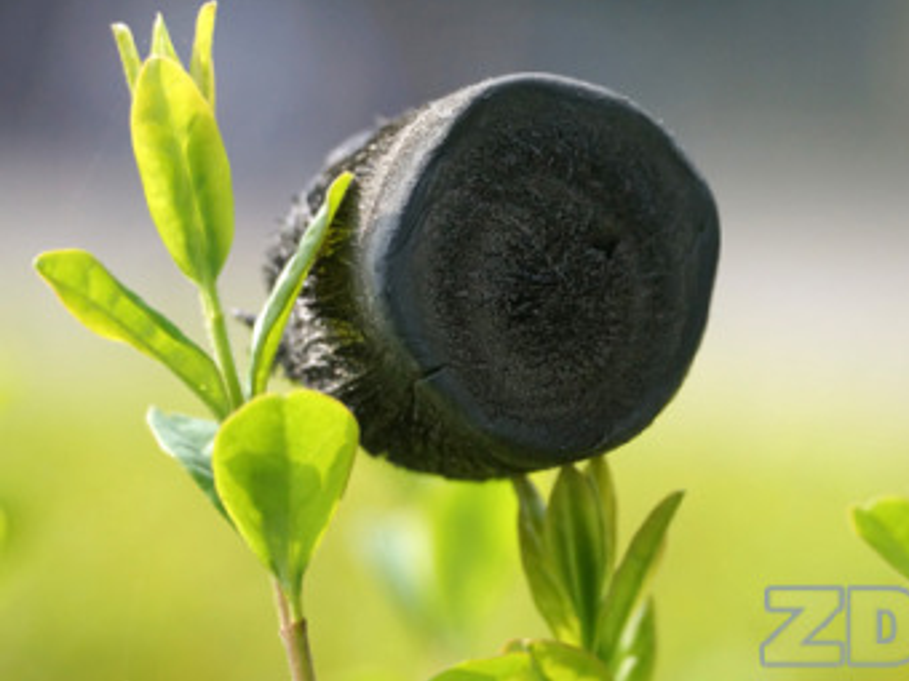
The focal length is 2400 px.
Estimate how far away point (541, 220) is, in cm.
21.6
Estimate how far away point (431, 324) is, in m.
0.208
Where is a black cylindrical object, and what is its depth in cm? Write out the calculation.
Pixel: (503, 279)
Endpoints: (300, 380), (701, 182)
Size in pixels = √((701 − 300)² + (380 − 182)²) = 447 px
Real size ≈ 4.0 cm
Distance from the camera = focal length × real size ÷ size in pixels = 2400 × 4.0 ÷ 447 = 21.5 cm
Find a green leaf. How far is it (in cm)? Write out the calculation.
Pixel: (183, 169)
Endpoints: (156, 57), (209, 281)
Size in pixels = √((209 − 156)² + (281 − 57)²) = 230 px
Real size ≈ 2.0 cm
Distance from the camera = focal length × real size ÷ size in pixels = 2400 × 2.0 ÷ 230 = 20.9 cm
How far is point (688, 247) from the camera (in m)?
0.222
